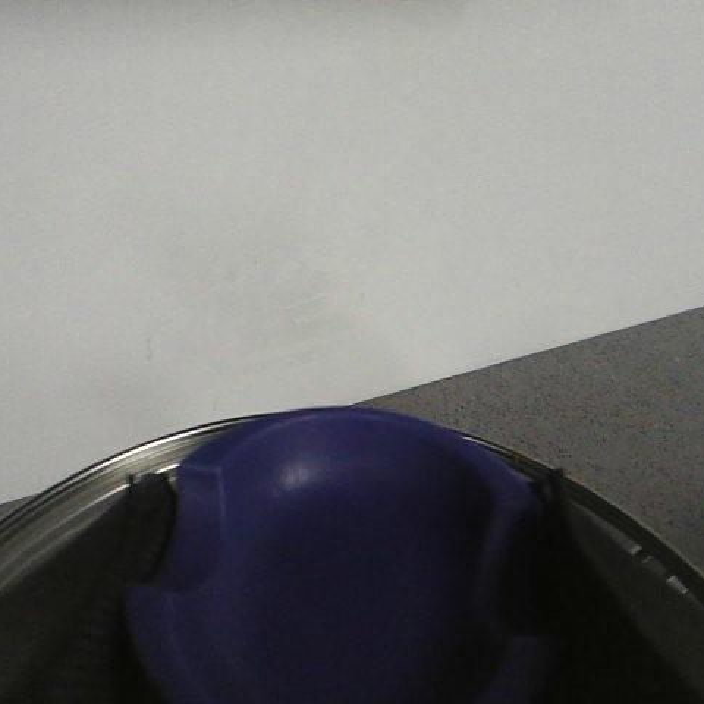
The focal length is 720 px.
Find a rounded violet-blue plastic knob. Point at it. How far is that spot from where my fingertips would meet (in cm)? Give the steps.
Where the fingertips would meet: pixel (347, 528), depth ≈ 11.6 cm
Rounded violet-blue plastic knob: pixel (346, 563), depth ≈ 11.2 cm
Forward = object depth - fingertip depth = 11.2 - 11.6 = -0.4 cm
Right of the fingertips ≈ 0.0 cm
Down from the fingertips ≈ 0.4 cm
Distance = √(forward² + right² + down²) = √((-0.4)² + 0.0² + 0.4²) = 0.6 cm
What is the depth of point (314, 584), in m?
0.11
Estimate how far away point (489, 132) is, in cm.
41.3
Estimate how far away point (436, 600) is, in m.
0.11
